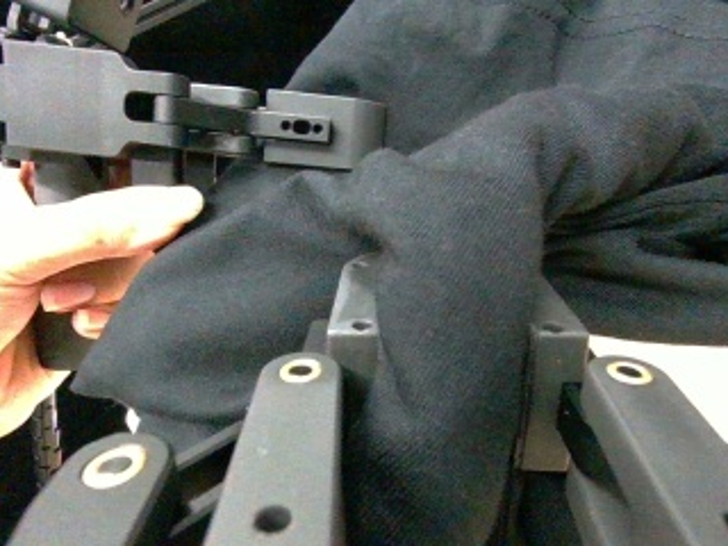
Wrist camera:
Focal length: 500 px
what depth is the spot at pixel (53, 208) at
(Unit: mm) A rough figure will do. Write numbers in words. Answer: One hundred fifty-six millimetres.
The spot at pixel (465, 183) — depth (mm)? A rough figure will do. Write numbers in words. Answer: Seventy-seven millimetres.
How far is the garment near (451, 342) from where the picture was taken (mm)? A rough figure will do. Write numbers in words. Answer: Seventy millimetres.
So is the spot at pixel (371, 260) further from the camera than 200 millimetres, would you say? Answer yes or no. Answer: No.
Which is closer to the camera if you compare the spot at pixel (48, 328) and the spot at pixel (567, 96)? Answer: The spot at pixel (567, 96).
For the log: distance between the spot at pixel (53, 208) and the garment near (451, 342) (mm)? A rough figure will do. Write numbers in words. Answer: One hundred forty-one millimetres.
